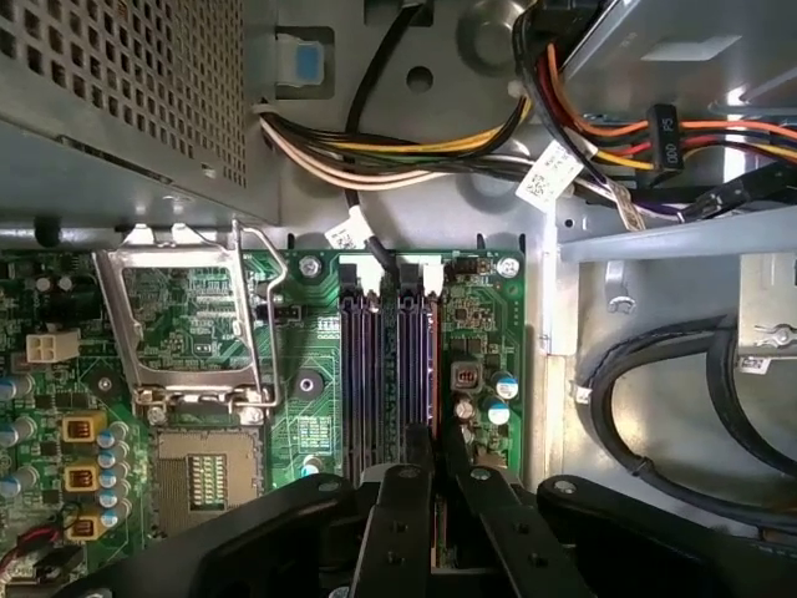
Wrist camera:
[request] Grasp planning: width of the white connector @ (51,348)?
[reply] I'd put it at 0.011 metres.
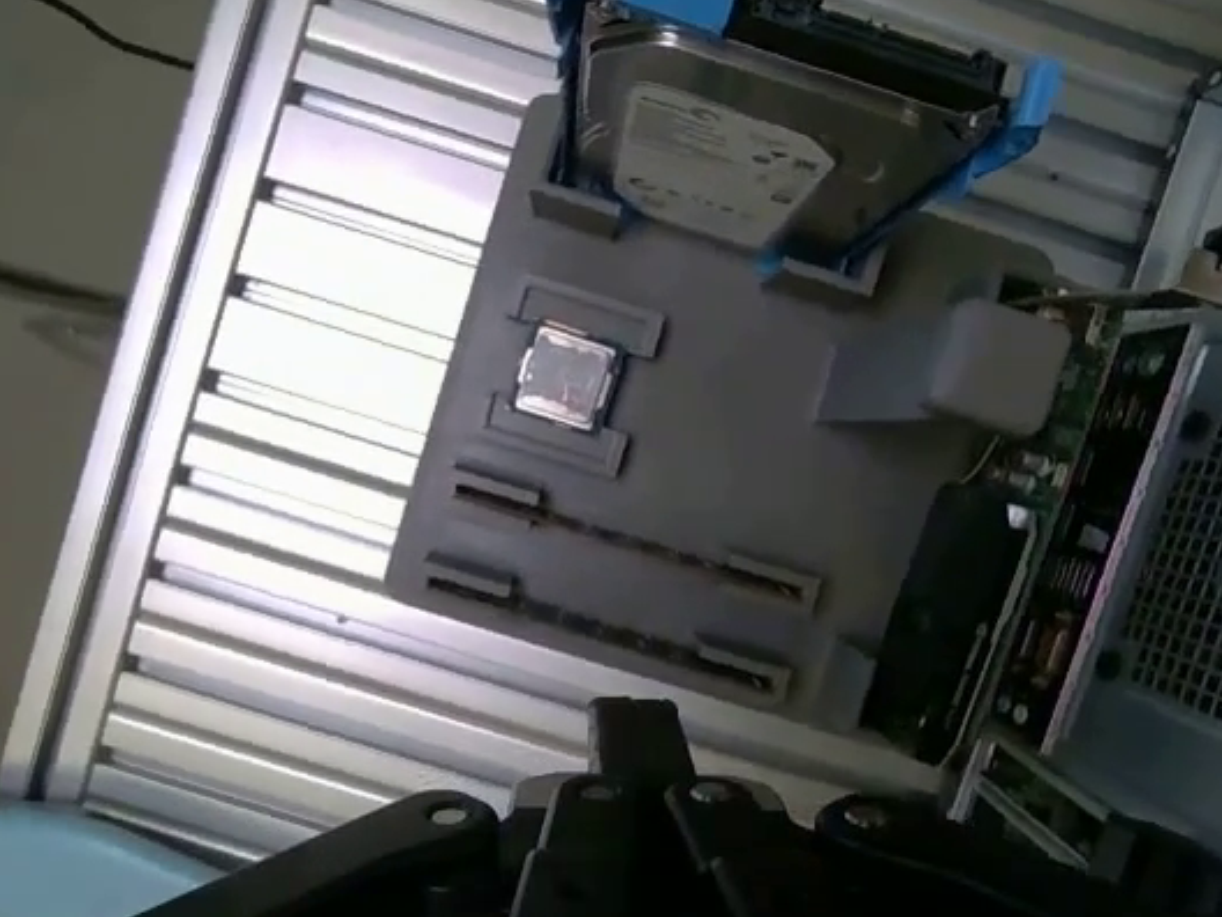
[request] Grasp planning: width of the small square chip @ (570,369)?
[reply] I'd put it at 0.035 metres.
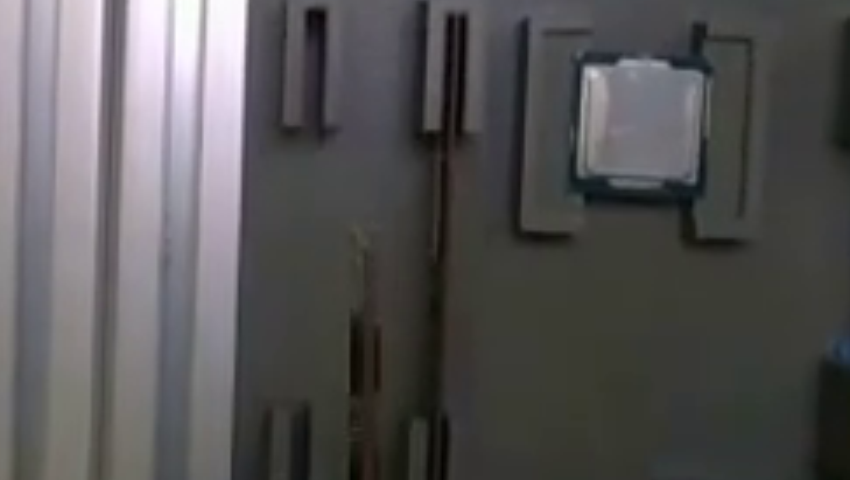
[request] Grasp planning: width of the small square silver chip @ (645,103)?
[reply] I'd put it at 0.034 metres.
